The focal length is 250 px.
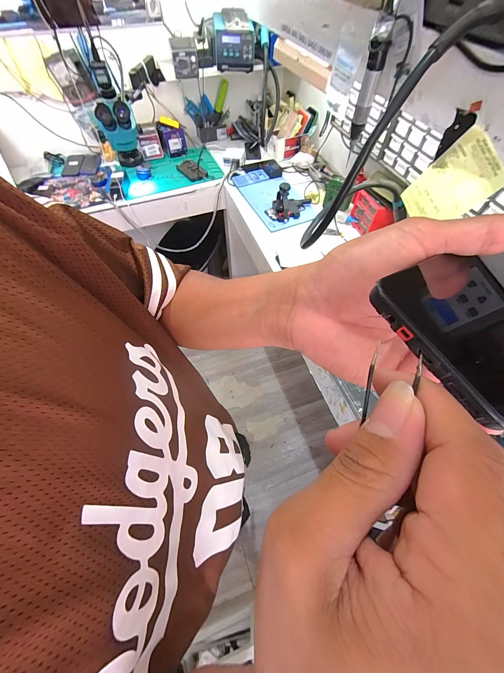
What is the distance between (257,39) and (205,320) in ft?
4.256

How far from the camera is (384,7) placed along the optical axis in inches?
16.01

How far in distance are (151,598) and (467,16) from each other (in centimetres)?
65.5

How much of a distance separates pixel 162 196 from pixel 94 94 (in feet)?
1.339

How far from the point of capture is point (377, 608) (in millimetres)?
66

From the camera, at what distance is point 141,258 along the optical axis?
0.830ft

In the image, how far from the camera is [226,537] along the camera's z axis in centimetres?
29.9

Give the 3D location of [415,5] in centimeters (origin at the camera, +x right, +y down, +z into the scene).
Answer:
(24.5, -49.3, 38.1)

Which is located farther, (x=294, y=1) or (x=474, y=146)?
(x=294, y=1)

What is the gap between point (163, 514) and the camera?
0.626ft

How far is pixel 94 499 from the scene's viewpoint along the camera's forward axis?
149mm

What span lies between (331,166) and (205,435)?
1260 mm

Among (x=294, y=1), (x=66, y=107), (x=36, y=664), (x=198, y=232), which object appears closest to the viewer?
(x=36, y=664)

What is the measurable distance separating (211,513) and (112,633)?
0.134 meters

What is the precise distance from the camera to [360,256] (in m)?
0.140

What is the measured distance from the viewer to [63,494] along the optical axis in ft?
0.442

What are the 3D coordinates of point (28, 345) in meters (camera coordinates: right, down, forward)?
(-0.126, 0.005, 0.141)

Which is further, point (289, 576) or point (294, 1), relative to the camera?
point (294, 1)

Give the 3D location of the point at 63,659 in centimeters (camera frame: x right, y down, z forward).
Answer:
(-9.0, 15.4, 11.9)

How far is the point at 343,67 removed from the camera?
545 millimetres

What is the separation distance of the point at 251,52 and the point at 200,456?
1387 mm

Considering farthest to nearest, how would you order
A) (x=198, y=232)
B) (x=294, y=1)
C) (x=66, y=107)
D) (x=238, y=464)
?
(x=198, y=232), (x=66, y=107), (x=294, y=1), (x=238, y=464)

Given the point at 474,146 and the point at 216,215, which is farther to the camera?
the point at 216,215
